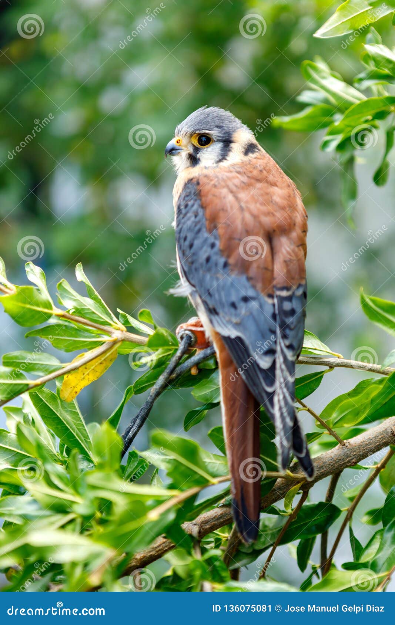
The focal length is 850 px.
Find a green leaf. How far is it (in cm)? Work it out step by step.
Location: (295, 531)
Endpoints: (233, 556), (337, 507)
Span in pixels = sqrt((337 - 233)**2 + (556 - 507)**2) = 115 px
Real span ~ 6.0 cm
Distance from the camera = focal length * real span / span in pixels = 850 * 6.0 / 115 = 44.3 cm
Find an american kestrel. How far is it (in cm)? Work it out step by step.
Location: (243, 288)
Endpoints: (221, 110), (255, 535)
Span in pixels = sqrt((255 - 221)**2 + (535 - 110)**2) = 426 px
Real span ~ 24.1 cm
Distance from the camera = focal length * real span / span in pixels = 850 * 24.1 / 426 = 48.1 cm
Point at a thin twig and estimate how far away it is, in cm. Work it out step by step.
Location: (328, 500)
Endpoints: (322, 570), (334, 473)
Span in pixels = sqrt((334 - 322)**2 + (570 - 473)**2) = 98 px
Real span ~ 5.2 cm
Distance from the camera = focal length * real span / span in pixels = 850 * 5.2 / 98 = 45.1 cm
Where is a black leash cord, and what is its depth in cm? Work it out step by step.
Location: (156, 390)
Endpoints: (121, 456), (191, 332)
Span in pixels = sqrt((191 - 121)**2 + (456 - 332)**2) = 142 px
Real span ~ 7.2 cm
Distance from the camera = focal length * real span / span in pixels = 850 * 7.2 / 142 = 43.1 cm
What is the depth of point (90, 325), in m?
0.44
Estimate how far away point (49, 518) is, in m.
0.37
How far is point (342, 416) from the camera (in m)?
0.45
